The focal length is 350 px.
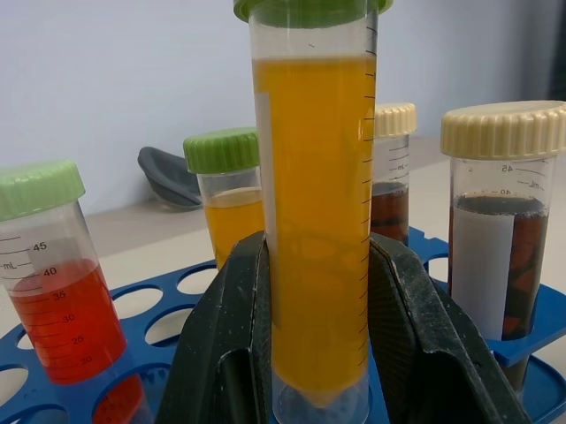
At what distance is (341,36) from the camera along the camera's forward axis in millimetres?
66

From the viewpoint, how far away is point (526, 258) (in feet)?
0.371

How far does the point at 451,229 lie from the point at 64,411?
0.156 m

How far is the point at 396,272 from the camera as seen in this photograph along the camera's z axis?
7.0 centimetres

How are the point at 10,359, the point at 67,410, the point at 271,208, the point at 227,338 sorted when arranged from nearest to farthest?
the point at 227,338 < the point at 271,208 < the point at 67,410 < the point at 10,359

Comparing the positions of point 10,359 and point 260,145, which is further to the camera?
point 10,359

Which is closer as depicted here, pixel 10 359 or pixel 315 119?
pixel 315 119

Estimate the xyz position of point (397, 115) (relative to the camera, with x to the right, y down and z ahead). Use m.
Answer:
(0.051, -0.044, 0.157)

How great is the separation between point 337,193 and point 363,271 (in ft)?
0.067

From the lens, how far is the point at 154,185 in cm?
48.2

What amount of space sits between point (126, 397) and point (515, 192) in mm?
165

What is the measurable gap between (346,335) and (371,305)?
0.010m

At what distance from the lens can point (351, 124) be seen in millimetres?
71

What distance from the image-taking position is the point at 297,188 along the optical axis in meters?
0.074

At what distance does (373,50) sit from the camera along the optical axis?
0.070m

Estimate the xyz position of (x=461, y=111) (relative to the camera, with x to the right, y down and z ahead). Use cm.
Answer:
(5.7, -3.3, 11.3)

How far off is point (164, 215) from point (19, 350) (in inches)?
12.62

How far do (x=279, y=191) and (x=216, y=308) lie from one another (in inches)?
1.10

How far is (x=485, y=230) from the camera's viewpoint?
0.373ft

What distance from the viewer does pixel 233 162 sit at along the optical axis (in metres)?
0.138

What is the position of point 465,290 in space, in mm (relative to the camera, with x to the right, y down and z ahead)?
(65, 28, 125)

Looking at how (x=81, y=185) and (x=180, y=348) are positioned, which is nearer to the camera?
(x=180, y=348)

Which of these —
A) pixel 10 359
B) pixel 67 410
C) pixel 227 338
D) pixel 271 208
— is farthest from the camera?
pixel 10 359
